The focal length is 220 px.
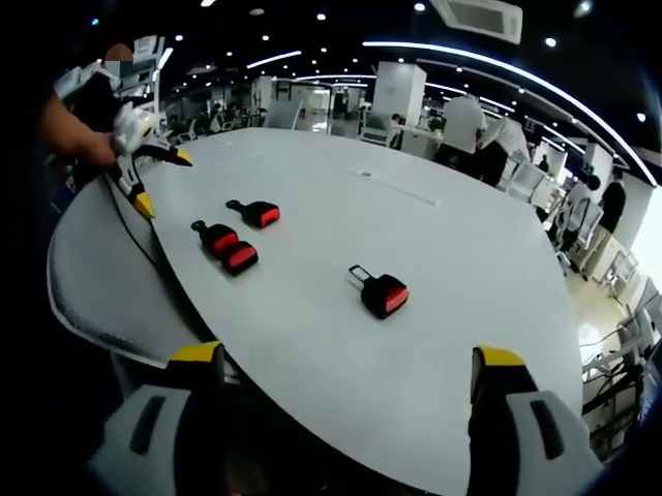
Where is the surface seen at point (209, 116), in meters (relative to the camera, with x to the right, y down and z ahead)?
(-3.329, -3.526, 4.072)

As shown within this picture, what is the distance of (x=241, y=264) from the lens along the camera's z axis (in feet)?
0.945

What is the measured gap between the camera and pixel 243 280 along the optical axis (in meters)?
0.290

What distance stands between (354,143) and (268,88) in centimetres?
579.8

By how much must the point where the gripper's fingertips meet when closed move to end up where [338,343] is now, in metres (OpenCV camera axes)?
(-0.004, 0.040, 0.107)

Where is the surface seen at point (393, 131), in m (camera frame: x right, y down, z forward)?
(0.759, -1.700, 2.658)

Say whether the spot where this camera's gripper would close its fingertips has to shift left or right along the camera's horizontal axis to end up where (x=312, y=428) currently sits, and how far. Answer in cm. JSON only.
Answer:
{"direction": "left", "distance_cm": 2.8}

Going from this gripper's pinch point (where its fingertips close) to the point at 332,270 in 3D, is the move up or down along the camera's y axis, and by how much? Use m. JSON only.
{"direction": "up", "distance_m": 0.037}

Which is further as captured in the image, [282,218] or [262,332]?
[282,218]

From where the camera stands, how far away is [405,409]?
0.172 metres

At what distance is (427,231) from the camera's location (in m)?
0.440

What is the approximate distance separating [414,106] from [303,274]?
5222mm

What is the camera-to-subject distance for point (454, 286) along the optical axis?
0.316m

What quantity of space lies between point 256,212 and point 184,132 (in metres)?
5.538

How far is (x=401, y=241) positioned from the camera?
402 millimetres

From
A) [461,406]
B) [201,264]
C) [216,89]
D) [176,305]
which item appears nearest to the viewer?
[461,406]

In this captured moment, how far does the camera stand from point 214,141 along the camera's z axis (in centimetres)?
119.6

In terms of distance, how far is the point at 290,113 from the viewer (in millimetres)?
1652

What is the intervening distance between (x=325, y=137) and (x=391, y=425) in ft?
4.580

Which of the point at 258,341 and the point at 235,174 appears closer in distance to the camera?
the point at 258,341

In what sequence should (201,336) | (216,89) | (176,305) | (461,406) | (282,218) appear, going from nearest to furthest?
1. (461,406)
2. (201,336)
3. (176,305)
4. (282,218)
5. (216,89)

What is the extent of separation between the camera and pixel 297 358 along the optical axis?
213 millimetres

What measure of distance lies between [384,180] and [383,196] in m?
0.143

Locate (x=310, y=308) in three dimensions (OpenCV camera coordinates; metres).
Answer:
(-0.035, 0.069, 0.267)

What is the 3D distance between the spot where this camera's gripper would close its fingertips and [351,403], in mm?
100

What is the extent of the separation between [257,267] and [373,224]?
0.244 m

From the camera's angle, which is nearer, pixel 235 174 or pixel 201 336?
pixel 201 336
